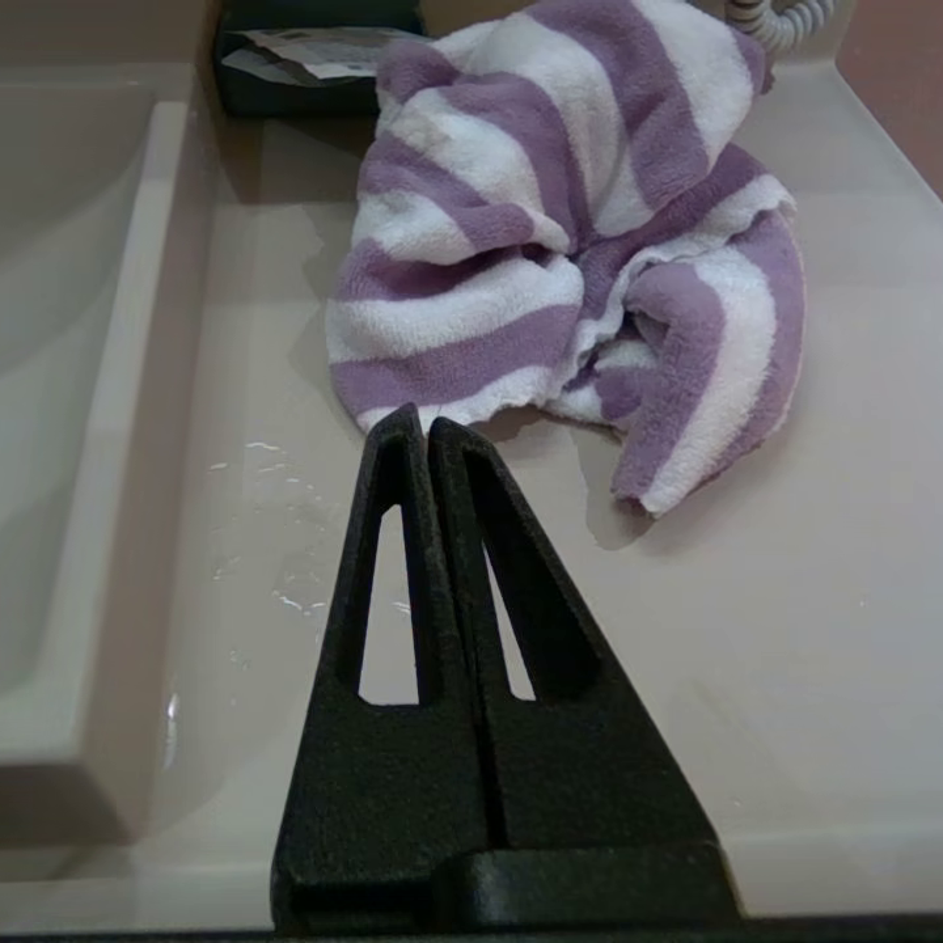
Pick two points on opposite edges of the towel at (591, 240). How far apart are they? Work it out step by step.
True span ≈ 16.6 cm
Endpoints: (359, 190), (803, 287)
Span in the image = sqrt((803 - 359)^2 + (287 - 190)^2) = 454 px
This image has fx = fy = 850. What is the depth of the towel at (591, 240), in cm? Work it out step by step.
Distance from the camera = focal length * true span / span in the image = 850 * 16.6 / 454 = 31.1 cm
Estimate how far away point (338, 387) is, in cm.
31.6
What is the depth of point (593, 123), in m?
0.301
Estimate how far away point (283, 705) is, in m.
0.256
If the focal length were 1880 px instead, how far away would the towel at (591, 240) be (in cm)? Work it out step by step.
Distance from the camera = focal length * true span / span in the image = 1880 * 16.6 / 454 = 68.7 cm
